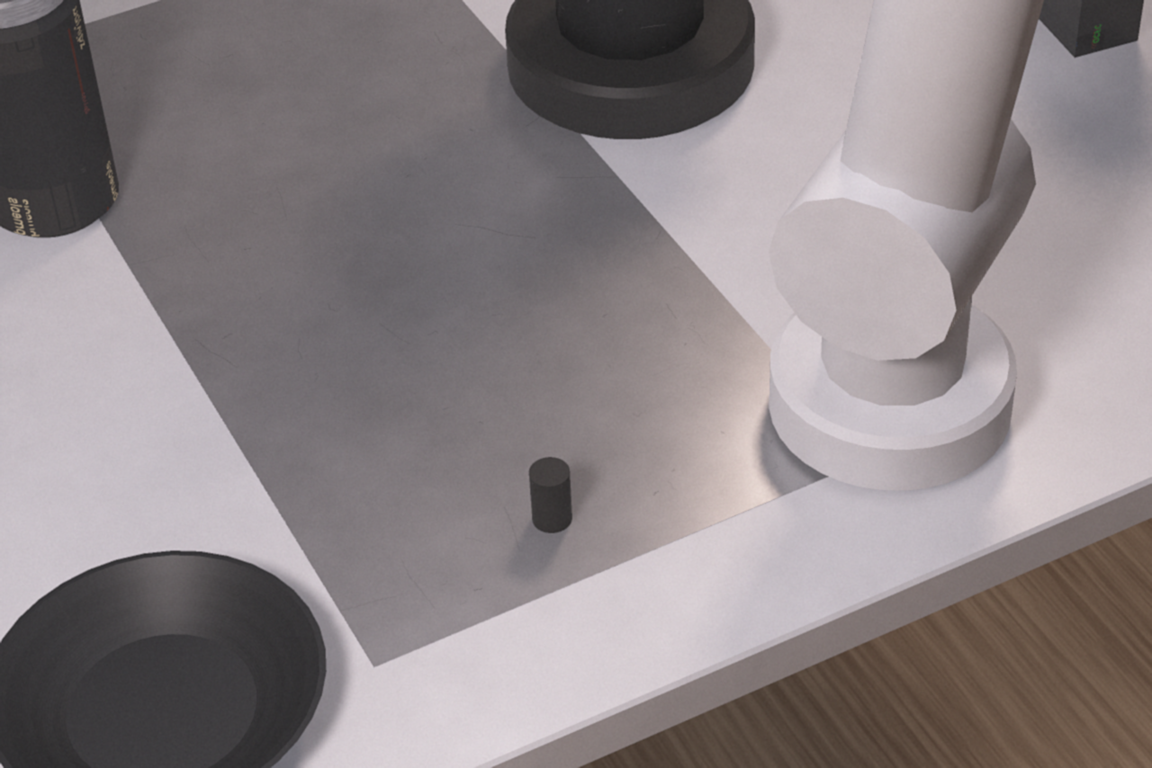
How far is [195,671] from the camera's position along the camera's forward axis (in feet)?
3.47

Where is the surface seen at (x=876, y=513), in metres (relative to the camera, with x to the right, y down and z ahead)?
(0.139, 0.060, 1.117)

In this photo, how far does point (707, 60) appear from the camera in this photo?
51.82 inches

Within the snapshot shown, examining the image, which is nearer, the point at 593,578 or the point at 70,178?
the point at 593,578

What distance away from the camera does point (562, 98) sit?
1.31 meters

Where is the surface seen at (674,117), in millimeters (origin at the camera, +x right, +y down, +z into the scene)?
(54, -145, 1314)

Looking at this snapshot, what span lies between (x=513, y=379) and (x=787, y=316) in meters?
0.14

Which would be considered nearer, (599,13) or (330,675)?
(330,675)

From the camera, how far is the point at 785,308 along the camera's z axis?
122.1 cm

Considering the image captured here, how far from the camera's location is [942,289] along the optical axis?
103.2 centimetres

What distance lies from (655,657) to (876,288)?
18.8 cm

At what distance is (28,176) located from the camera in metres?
1.25

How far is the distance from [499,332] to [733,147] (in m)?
0.19

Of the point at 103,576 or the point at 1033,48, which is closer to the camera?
the point at 103,576

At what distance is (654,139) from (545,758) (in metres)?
0.42

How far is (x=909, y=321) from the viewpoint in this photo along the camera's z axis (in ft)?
3.46

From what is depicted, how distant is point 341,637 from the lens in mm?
1074
